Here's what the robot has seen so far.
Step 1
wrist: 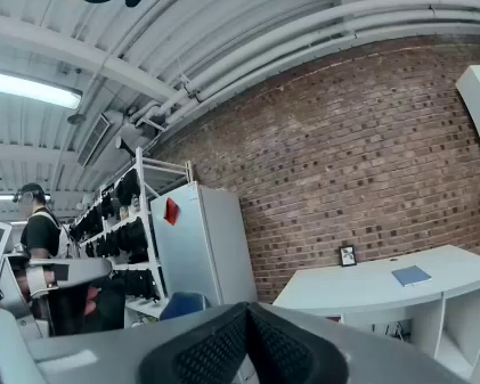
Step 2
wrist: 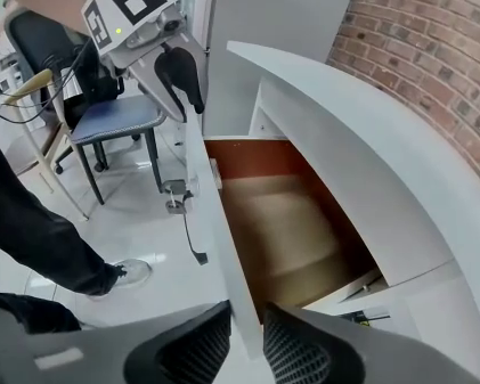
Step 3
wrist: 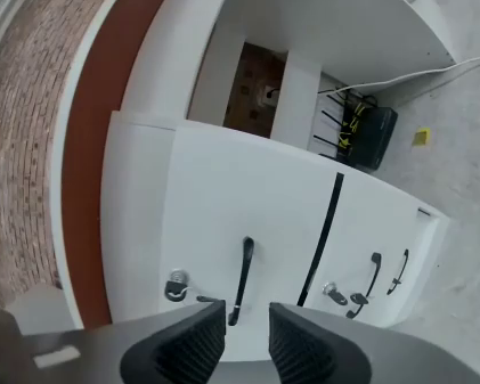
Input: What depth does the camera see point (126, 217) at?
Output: 16 centimeters
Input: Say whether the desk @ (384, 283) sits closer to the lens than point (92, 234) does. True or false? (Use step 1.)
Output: true
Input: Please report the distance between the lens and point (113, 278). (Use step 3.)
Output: 16 centimeters
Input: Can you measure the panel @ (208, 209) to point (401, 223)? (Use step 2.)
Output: 15 centimeters
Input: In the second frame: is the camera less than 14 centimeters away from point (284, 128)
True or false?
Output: false
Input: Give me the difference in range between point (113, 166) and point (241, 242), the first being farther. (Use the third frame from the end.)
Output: 115 centimeters
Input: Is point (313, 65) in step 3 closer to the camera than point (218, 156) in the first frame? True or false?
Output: true
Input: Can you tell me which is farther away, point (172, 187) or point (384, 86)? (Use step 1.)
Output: point (172, 187)
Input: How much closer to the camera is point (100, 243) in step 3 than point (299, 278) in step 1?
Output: 89 centimeters
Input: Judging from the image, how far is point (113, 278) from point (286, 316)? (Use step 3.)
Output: 19 centimeters
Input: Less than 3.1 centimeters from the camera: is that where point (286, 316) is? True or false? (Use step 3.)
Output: false
